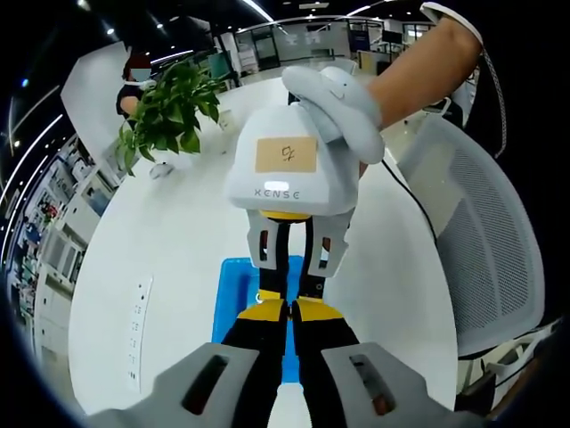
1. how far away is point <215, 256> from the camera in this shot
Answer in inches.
Roughly 13.2 inches from the viewpoint.
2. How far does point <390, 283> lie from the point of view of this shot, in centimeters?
24.3 centimeters.
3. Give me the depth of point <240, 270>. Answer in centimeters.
Roughly 28.3 centimeters from the viewpoint.
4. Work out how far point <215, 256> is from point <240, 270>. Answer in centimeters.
I get 8.1 centimeters.
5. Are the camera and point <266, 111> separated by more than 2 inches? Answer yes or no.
yes
